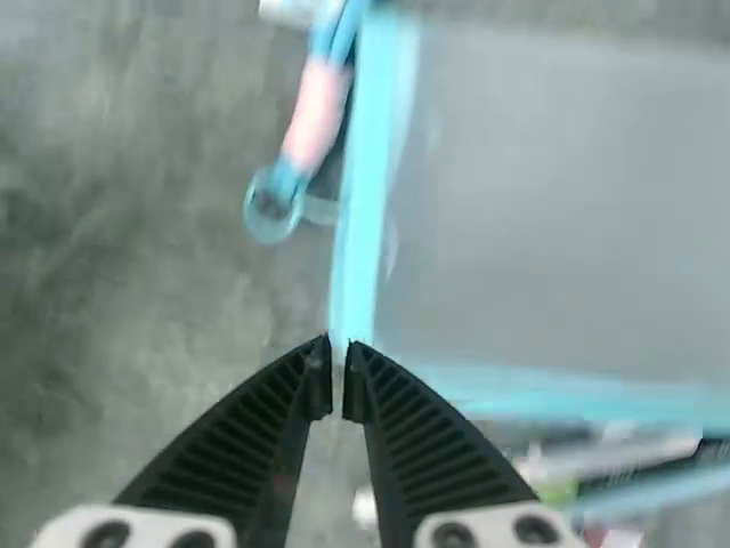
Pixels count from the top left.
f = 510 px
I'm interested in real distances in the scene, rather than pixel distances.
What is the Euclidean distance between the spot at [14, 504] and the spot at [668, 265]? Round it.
Estimated: 0.28 m.

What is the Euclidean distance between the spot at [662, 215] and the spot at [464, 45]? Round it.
Estimated: 0.09 m.

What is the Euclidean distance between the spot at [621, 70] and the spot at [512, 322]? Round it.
Estimated: 0.09 m.

